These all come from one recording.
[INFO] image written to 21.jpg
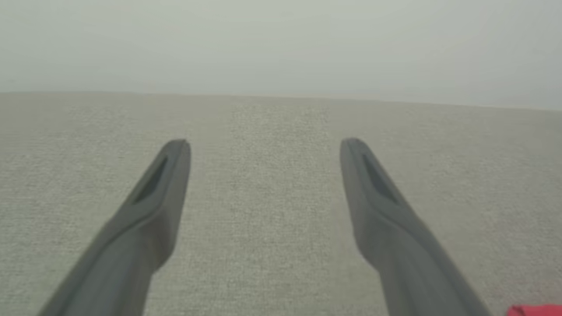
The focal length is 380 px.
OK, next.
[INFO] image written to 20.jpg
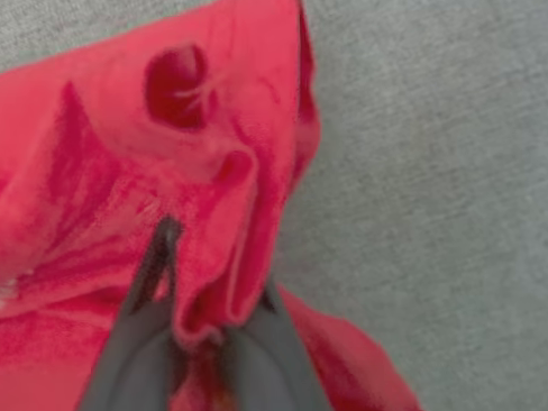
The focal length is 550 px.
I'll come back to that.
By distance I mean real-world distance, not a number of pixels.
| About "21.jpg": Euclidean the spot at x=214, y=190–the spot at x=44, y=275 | 0.118 m |
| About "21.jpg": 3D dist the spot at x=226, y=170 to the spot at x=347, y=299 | 0.139 m |
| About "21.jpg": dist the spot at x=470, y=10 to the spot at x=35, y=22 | 0.645 m |
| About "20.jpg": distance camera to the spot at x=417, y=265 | 0.156 m |
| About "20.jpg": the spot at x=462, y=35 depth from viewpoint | 0.157 m |
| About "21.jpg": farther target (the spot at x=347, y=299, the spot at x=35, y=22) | The spot at x=35, y=22 |
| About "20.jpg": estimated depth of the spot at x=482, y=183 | 0.156 m |
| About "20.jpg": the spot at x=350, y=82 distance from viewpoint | 0.157 m |
